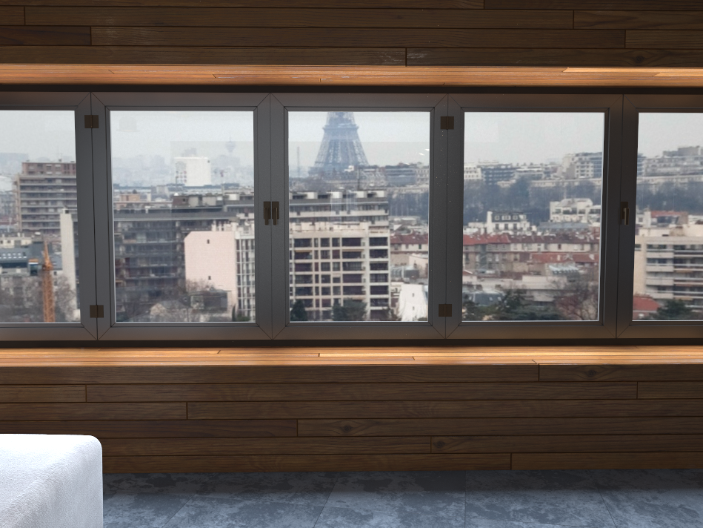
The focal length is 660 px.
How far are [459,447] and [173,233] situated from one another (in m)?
1.88

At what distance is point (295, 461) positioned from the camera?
3220 millimetres

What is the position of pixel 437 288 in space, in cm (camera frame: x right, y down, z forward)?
(48, 14, 364)

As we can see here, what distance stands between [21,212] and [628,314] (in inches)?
134

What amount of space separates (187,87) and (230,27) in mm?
583

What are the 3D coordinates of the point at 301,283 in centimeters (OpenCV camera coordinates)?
(-27, 11, 363)

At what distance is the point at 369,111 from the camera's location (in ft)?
11.7

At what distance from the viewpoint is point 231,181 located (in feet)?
11.8

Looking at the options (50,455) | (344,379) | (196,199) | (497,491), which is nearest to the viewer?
(50,455)

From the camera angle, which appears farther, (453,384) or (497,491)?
(453,384)

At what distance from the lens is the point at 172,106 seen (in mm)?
3538

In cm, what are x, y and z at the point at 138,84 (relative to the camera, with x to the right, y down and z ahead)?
(-114, -96, 352)

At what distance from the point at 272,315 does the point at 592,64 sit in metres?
2.06

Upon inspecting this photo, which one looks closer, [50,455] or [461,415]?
[50,455]

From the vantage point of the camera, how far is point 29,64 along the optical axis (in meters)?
3.06

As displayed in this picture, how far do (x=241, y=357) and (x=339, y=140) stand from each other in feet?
4.18

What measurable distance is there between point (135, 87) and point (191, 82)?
32cm

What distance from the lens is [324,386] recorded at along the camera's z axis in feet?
10.5

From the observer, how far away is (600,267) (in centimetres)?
366

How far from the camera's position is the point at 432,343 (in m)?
3.66

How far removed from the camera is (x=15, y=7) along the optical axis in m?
3.04

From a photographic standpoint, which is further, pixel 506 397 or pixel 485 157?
pixel 485 157

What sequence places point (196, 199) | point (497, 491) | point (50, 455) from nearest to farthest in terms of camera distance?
point (50, 455), point (497, 491), point (196, 199)
